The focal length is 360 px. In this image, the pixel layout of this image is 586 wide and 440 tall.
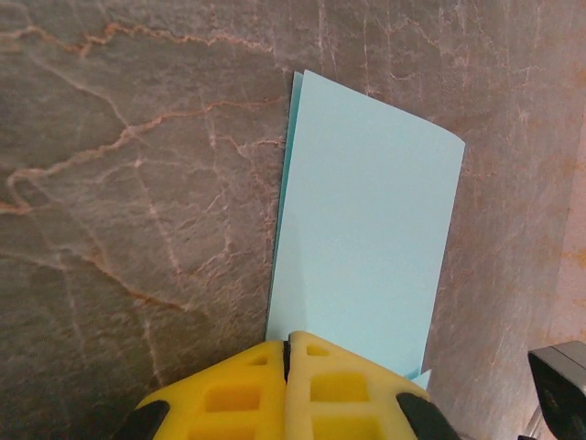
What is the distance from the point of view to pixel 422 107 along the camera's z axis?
0.460 ft

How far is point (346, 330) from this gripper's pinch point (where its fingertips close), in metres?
0.029

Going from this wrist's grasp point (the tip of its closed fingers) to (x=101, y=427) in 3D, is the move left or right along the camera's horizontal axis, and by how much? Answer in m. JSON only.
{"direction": "left", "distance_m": 0.035}

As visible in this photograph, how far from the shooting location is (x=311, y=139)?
0.095 m

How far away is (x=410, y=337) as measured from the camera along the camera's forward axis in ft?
0.511

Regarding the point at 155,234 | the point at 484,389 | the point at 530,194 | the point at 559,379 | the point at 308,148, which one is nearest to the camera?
the point at 155,234

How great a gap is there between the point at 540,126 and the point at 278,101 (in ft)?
1.036

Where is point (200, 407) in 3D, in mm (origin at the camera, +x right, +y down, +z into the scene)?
(-16, 33, 64)

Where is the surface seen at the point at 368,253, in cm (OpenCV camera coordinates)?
(2.7, 1.1, 12.0)

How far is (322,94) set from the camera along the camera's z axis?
96mm

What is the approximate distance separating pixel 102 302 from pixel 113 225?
0.53 inches

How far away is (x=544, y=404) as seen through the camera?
0.167m

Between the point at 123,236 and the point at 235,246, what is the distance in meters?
0.025

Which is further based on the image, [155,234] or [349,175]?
[349,175]

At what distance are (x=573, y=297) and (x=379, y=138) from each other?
0.628 metres

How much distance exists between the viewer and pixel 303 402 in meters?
0.062

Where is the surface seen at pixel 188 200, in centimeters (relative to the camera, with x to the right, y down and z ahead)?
(-2.0, -0.4, 7.1)

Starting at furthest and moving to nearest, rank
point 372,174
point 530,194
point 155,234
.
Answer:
1. point 530,194
2. point 372,174
3. point 155,234

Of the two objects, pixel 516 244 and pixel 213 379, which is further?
pixel 516 244

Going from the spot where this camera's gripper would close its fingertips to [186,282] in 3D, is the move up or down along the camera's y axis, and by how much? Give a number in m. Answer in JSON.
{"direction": "up", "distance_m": 0.022}

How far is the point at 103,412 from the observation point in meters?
0.064

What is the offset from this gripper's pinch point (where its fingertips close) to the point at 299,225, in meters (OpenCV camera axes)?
(0.002, -0.033, 0.002)

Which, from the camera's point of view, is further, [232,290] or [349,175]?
[349,175]

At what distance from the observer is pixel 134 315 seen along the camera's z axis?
6.6 centimetres

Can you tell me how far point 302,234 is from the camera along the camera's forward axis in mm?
96

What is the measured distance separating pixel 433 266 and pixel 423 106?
0.071 m

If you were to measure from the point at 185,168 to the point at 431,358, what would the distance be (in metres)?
0.165
